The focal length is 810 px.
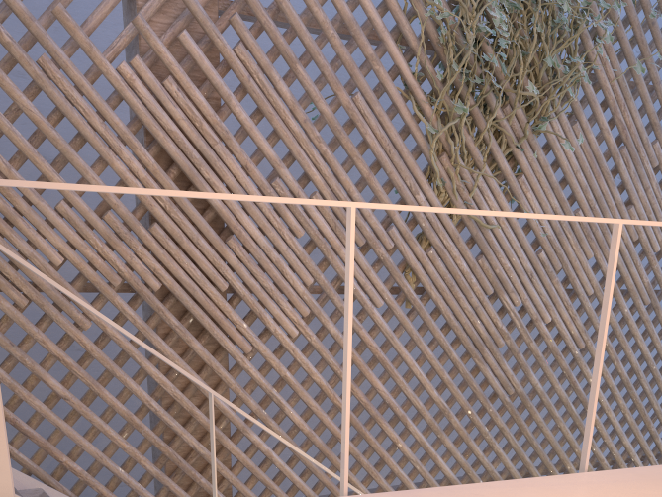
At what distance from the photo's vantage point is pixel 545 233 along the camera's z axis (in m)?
3.51

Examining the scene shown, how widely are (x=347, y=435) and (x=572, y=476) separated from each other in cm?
52

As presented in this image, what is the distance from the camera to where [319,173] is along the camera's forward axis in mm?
2986

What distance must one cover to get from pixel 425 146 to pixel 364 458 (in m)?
1.09

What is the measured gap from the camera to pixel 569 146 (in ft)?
10.7

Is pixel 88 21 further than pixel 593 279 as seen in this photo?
No

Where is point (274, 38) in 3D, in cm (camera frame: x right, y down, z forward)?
(-16, -57, 291)

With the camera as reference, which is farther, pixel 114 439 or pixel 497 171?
pixel 497 171

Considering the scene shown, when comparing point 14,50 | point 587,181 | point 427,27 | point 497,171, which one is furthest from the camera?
point 587,181

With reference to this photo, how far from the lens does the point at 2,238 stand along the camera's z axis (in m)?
2.48

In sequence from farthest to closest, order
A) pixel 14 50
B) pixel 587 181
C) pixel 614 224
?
pixel 587 181, pixel 14 50, pixel 614 224

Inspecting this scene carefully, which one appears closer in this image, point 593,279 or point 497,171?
point 497,171

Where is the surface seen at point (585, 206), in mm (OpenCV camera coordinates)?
(1020, -154, 3601)

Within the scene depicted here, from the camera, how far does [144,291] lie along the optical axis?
2667 millimetres

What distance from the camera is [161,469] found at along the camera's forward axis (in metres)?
2.80

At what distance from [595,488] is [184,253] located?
1671 mm

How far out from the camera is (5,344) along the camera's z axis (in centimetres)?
246

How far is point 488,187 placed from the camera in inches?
133

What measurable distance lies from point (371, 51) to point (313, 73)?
1536mm

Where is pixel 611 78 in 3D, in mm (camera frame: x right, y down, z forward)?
(1076, -596, 3636)

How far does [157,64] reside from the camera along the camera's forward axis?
2811 mm

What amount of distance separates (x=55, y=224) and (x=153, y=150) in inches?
15.2

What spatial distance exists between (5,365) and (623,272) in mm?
2553
